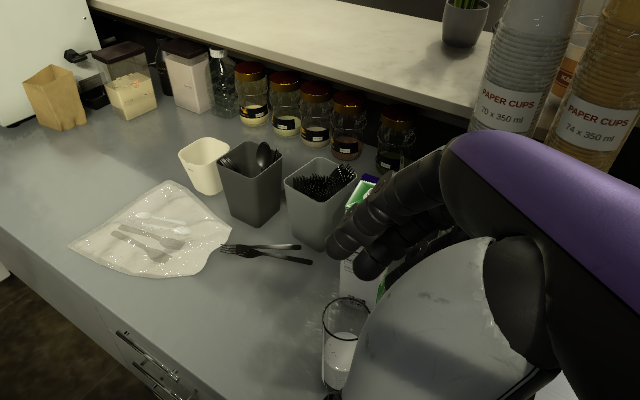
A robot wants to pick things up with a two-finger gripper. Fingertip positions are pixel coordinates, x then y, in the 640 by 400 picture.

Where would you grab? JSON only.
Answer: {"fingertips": [[238, 117], [270, 116]]}

